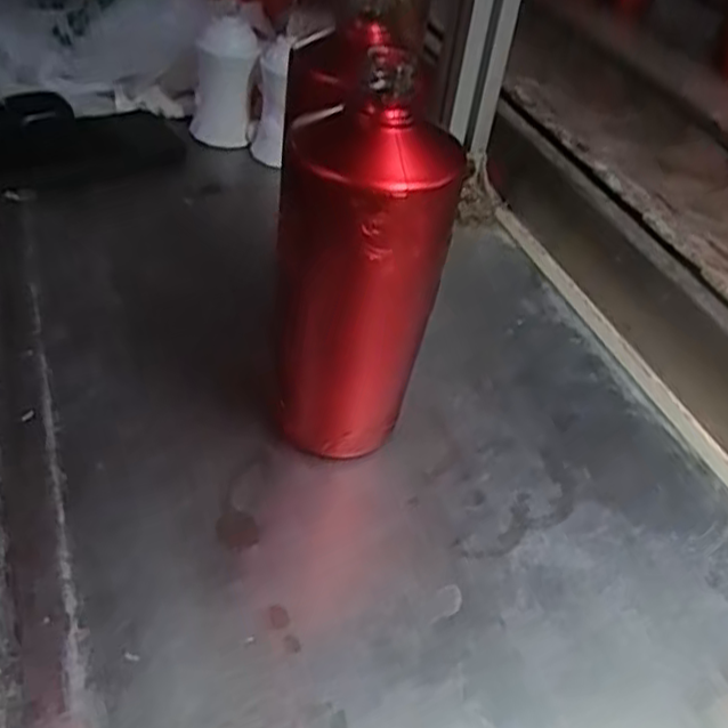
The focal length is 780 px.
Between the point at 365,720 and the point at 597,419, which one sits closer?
the point at 365,720

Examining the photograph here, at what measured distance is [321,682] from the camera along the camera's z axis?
1.142 ft

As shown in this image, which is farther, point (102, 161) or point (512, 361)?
point (102, 161)

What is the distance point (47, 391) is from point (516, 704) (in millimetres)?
304

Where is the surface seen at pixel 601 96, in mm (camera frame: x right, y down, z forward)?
(277, -311, 905)

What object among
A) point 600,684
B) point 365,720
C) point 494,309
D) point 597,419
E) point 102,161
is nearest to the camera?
point 365,720

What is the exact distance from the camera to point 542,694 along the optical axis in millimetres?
362

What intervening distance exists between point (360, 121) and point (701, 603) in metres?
0.304

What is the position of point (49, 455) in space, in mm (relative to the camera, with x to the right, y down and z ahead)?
(-169, 49, 419)

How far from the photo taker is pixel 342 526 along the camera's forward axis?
1.355 feet

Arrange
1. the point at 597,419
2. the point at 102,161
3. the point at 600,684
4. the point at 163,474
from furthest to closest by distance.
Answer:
the point at 102,161 > the point at 597,419 > the point at 163,474 > the point at 600,684

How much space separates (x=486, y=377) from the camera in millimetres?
525

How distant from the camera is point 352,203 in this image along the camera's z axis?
1.103ft

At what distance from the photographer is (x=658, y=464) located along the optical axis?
494 mm

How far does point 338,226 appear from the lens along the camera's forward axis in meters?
0.347

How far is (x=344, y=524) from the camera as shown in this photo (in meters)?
0.415

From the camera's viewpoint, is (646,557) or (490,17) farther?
(490,17)

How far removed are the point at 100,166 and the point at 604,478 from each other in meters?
0.496

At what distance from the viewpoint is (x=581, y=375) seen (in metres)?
0.547

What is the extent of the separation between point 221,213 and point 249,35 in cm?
22.4

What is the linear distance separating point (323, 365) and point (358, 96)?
137mm

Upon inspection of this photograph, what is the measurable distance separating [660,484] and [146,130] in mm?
555

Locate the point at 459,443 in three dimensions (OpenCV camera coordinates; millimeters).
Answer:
(58, 48, 476)
